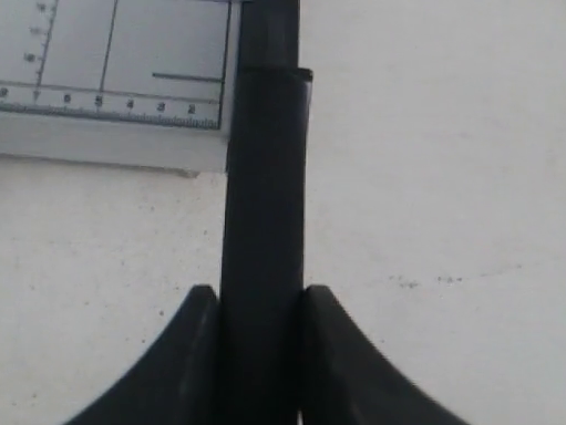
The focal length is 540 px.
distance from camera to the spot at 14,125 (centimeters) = 17.7
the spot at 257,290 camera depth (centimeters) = 10.8
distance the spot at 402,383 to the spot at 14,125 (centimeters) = 15.3
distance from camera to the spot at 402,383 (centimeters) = 7.9
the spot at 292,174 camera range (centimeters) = 11.4
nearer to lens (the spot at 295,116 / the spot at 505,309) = spot at 295,116
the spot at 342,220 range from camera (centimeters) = 21.6
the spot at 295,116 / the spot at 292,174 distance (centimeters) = 1.3
